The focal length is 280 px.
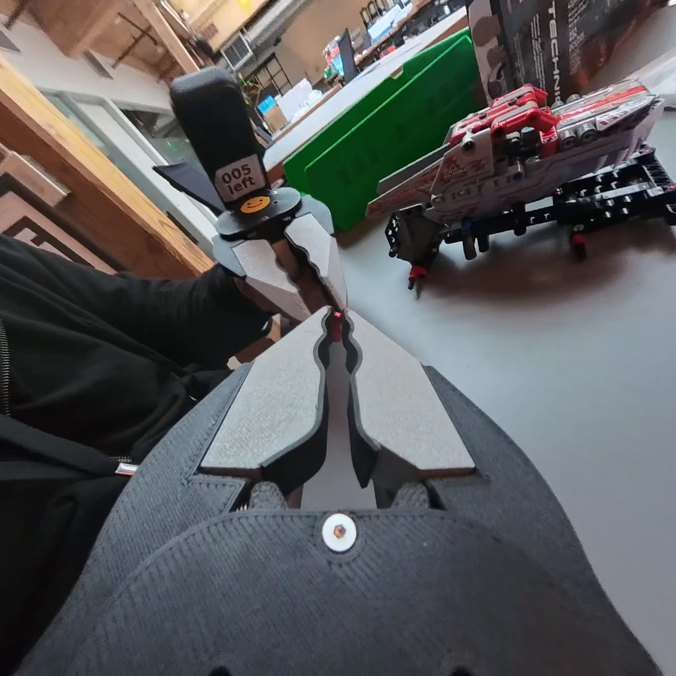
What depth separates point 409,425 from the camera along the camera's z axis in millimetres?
75

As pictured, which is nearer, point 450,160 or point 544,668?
point 544,668

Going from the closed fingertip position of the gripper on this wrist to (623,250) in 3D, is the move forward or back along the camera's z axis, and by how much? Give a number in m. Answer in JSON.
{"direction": "forward", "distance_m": 0.021}

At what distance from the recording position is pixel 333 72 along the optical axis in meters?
4.772

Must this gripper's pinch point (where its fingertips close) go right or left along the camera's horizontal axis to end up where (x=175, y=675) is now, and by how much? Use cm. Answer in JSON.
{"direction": "left", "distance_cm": 2.0}

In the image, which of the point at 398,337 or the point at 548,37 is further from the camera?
the point at 548,37

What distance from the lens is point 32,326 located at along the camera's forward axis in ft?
0.885

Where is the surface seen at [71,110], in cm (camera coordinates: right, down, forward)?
(-318.8, -272.0, 339.5)

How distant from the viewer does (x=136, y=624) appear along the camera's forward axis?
4.0cm

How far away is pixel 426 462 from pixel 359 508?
12.0cm

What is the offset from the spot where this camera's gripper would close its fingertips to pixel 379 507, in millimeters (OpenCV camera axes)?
(23, 107, 3)

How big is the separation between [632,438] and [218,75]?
289mm

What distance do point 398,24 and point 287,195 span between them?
426.4 cm

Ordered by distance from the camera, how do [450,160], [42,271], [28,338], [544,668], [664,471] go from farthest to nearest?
[42,271] > [28,338] > [450,160] > [664,471] > [544,668]

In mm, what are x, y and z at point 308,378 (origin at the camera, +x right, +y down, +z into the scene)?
(-9, 13, 90)

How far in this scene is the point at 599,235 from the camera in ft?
0.622

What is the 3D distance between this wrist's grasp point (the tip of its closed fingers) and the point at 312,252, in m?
0.055

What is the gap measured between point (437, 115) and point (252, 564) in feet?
1.609

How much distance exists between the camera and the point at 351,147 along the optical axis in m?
0.362

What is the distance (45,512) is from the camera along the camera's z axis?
21.1 centimetres

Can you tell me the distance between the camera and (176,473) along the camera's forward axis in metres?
0.063

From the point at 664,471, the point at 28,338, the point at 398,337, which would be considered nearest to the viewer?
the point at 664,471

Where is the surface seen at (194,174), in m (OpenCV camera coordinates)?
(-0.698, -0.795, 1.379)

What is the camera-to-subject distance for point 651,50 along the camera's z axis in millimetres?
293

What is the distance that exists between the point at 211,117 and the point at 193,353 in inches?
12.68

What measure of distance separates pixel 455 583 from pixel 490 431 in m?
0.039
